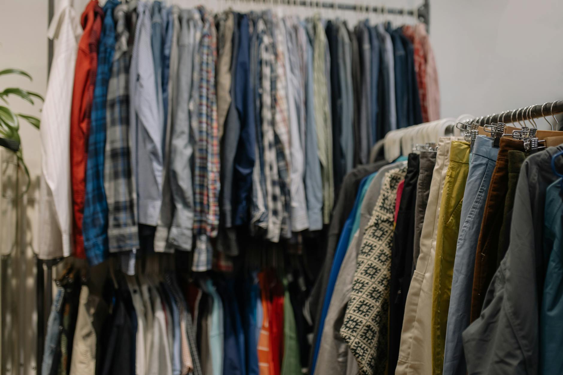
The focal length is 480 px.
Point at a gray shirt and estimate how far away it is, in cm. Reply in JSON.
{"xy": [169, 113], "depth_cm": 165.9}
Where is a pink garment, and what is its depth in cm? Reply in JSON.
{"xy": [430, 74], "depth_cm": 193.9}
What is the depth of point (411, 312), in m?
1.171
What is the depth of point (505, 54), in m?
1.520
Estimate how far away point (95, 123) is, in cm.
159.9
